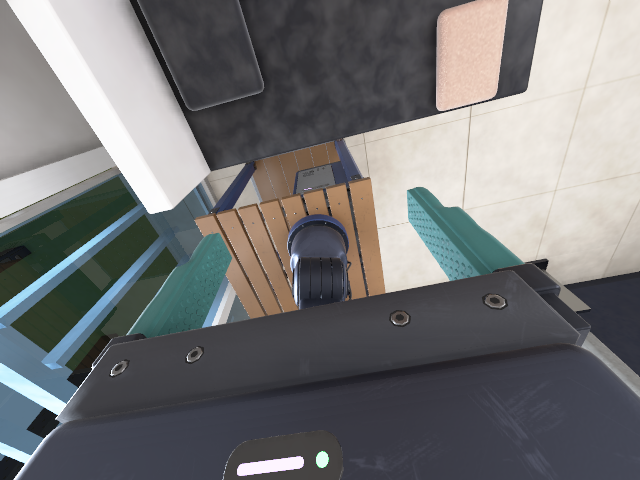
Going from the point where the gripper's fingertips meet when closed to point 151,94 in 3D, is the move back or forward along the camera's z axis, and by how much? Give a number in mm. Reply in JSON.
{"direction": "forward", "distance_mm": 330}

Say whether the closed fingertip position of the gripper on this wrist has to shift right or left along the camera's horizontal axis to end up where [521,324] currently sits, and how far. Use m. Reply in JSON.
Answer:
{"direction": "right", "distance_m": 0.044}

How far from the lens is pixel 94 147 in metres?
0.93

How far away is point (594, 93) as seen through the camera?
4.572 ft

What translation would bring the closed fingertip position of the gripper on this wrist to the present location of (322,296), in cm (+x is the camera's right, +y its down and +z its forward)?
(1.0, 14.5, 46.1)

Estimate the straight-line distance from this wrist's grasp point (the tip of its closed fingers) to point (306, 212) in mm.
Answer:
701

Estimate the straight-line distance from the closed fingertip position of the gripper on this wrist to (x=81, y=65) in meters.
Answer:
0.45

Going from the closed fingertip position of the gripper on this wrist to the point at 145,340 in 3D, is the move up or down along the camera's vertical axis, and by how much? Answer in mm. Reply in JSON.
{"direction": "down", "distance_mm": 36}

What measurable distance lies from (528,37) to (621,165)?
6.042 ft

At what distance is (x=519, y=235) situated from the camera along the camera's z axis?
1.89 meters

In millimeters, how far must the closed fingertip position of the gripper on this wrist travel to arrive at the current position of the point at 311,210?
648

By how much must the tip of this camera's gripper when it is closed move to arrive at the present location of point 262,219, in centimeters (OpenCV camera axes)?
(-18.0, -5.7, 66.4)

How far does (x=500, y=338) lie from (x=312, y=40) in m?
0.64

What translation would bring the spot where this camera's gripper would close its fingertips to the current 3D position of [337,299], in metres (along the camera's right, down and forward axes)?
(0.046, 0.152, 0.462)

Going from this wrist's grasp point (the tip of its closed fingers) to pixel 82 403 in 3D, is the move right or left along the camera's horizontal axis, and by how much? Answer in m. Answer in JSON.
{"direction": "left", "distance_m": 0.051}

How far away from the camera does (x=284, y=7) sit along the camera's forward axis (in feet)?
1.61

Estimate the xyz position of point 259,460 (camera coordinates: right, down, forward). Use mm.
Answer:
(-10, 35, 41)

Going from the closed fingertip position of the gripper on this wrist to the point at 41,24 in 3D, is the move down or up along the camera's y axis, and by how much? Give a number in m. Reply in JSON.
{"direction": "up", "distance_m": 0.270}

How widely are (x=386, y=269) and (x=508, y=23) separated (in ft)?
5.43

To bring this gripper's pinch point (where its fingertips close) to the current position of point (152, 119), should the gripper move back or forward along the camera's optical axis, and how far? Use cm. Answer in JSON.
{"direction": "forward", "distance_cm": 31.8}
